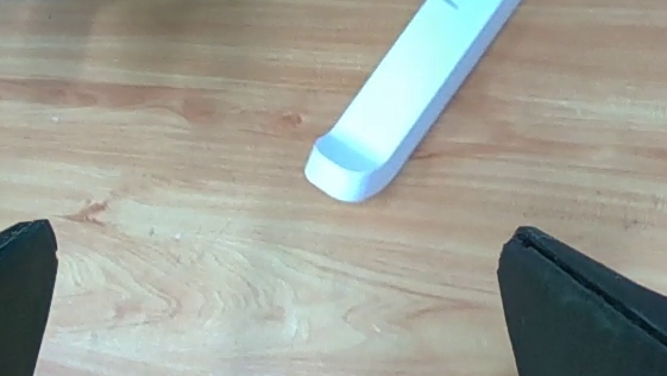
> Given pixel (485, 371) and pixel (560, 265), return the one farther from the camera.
Pixel (485, 371)
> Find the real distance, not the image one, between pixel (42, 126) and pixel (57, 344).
0.116 meters
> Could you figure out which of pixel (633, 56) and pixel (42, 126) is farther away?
Pixel (42, 126)
